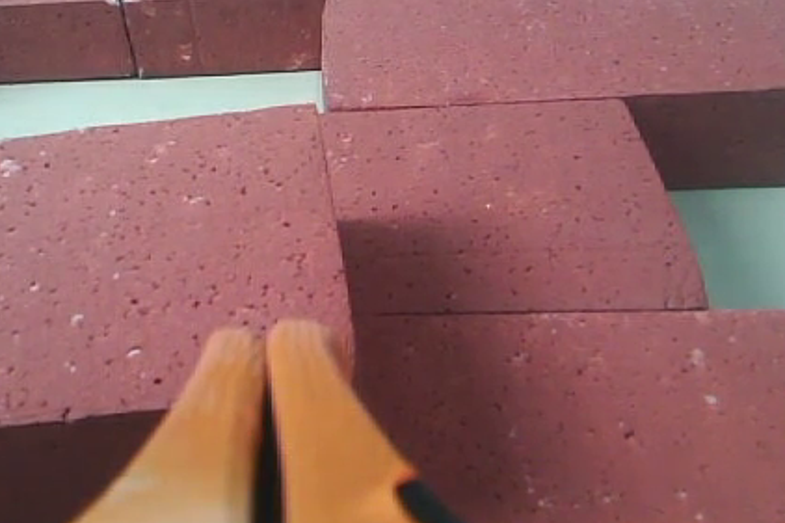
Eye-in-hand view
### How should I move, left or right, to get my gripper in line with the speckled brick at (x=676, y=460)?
right

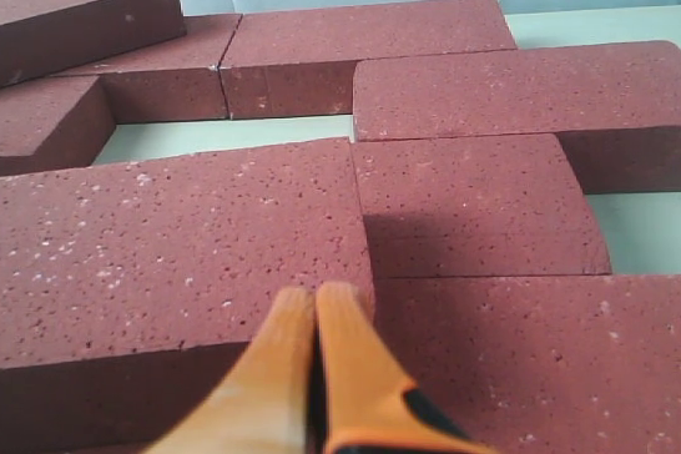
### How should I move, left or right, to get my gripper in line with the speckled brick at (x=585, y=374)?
right

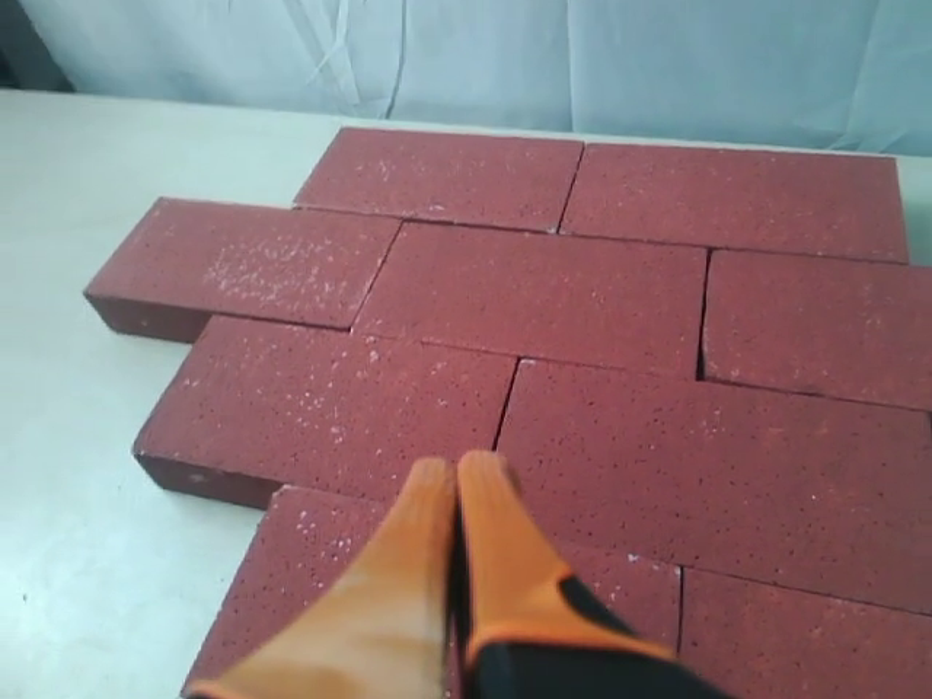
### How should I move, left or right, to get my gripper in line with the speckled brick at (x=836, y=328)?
right

